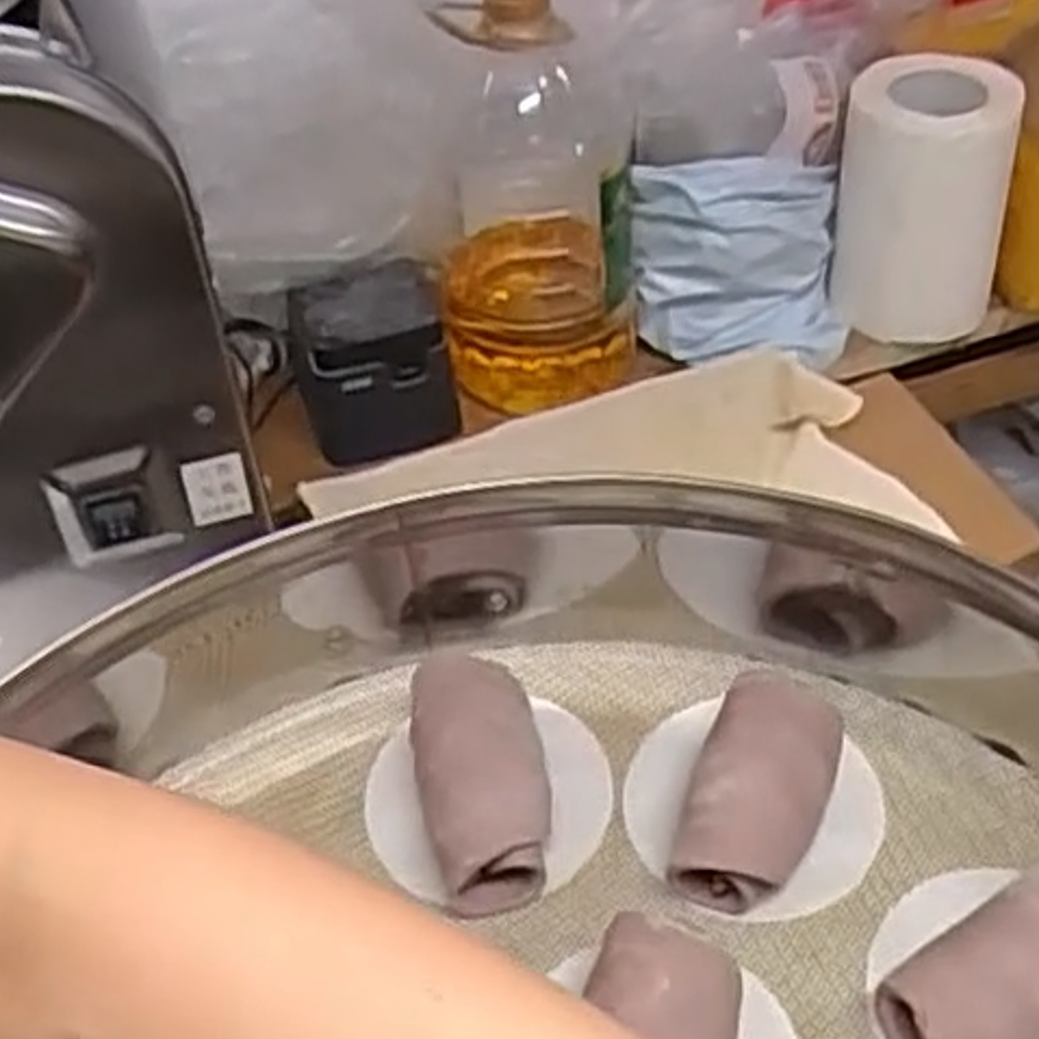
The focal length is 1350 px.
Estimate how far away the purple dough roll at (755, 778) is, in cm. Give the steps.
Opposite edges: (796, 679), (718, 910)
Real size ≈ 9.2 cm
Size in the image = √((796 - 718)² + (910 - 679)²) = 244 px
Distance from the camera = focal length × real size / size in the image = 1350 × 9.2 / 244 = 50.9 cm
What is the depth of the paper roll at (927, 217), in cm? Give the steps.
Opposite edges: (945, 55), (899, 345)
Real size ≈ 24.9 cm
Size in the image = √((945 - 899)² + (345 - 55)²) = 294 px
Distance from the camera = focal length × real size / size in the image = 1350 × 24.9 / 294 = 114.3 cm
